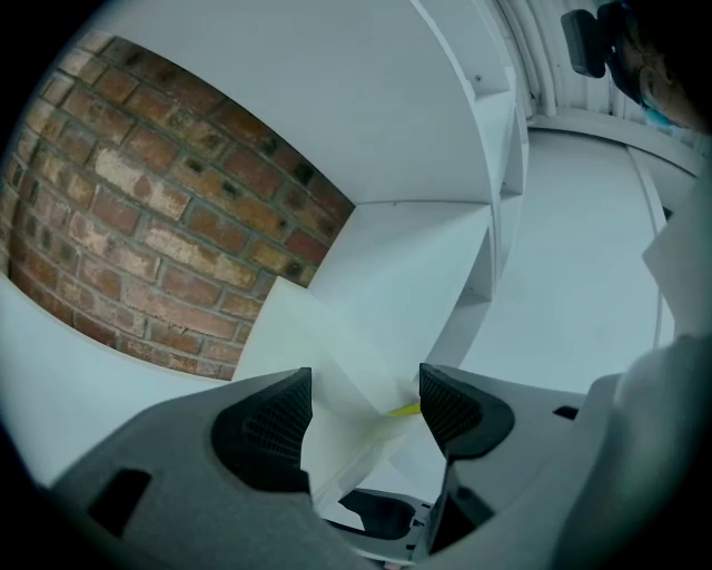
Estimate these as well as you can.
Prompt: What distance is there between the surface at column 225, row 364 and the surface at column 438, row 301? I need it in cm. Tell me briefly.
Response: Around 42.9 cm, point to point.

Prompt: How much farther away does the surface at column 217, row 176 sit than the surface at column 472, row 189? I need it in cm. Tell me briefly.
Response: Estimated 6.5 cm.

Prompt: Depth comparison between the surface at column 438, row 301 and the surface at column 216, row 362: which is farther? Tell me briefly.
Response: The surface at column 216, row 362, I'd say.

